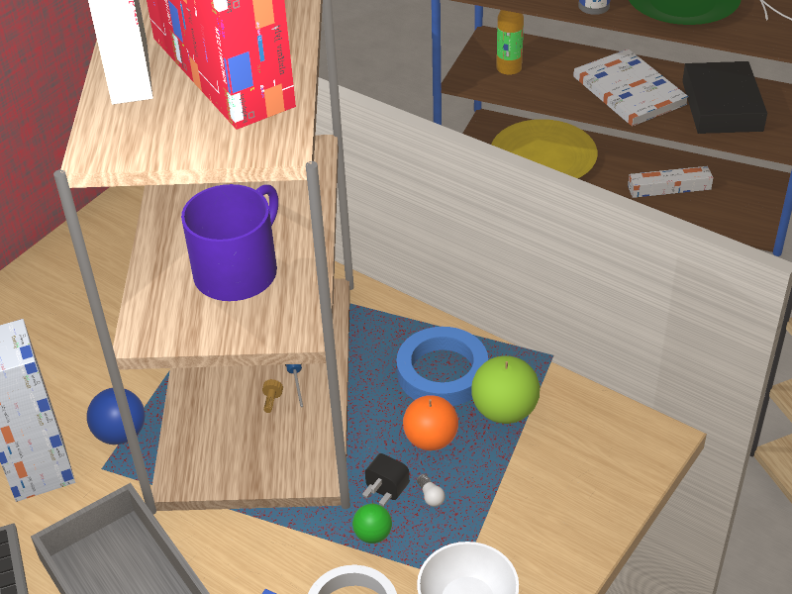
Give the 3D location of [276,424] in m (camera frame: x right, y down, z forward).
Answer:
(-0.140, 0.149, 1.523)

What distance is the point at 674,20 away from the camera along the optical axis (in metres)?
2.727

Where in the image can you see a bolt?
(271, 393)

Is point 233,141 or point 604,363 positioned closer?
point 233,141

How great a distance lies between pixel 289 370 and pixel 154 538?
266 millimetres

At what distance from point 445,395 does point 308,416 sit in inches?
6.46

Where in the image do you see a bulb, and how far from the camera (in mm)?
(431, 491), 1438 mm

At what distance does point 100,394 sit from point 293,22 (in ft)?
1.653

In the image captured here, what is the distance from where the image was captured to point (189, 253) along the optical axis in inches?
52.11

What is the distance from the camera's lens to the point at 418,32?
367.7cm

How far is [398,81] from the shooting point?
3507 mm

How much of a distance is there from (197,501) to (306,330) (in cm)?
27.5

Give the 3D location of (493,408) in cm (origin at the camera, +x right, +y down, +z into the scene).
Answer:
(11.2, 12.8, 149.2)

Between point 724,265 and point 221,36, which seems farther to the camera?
point 724,265

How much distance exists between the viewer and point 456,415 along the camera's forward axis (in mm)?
1494

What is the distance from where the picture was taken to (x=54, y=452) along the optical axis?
144.7cm

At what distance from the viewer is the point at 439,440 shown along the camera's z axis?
1.474m

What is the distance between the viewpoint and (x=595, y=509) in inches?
56.73

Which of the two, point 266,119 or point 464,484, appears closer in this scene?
point 266,119
